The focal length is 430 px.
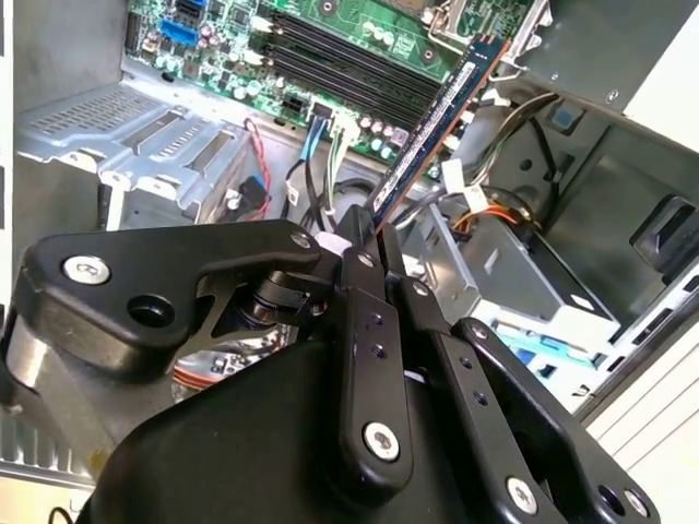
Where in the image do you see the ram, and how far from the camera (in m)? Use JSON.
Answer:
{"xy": [437, 121], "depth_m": 0.141}

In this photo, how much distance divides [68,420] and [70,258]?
0.084ft

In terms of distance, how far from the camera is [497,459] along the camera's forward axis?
70 mm

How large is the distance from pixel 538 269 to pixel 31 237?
31.2 centimetres

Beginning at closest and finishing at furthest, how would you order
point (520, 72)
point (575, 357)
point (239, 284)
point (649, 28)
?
point (239, 284)
point (649, 28)
point (575, 357)
point (520, 72)

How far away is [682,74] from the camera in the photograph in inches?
6.98

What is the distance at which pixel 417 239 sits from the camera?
0.35 meters

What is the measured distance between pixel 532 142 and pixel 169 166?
27.1 cm

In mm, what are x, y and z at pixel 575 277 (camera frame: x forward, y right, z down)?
(283, 149, 11)

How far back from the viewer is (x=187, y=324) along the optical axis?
70 millimetres

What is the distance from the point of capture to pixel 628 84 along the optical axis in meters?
0.19

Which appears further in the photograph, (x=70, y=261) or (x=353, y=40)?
(x=353, y=40)

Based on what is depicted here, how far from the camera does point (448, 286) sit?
0.27 metres

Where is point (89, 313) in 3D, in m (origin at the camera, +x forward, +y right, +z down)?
(0.063, -0.038, 0.008)

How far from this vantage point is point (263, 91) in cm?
30.9

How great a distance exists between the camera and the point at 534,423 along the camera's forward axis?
0.316 ft

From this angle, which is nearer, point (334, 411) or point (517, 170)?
point (334, 411)

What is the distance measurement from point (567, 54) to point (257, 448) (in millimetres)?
268
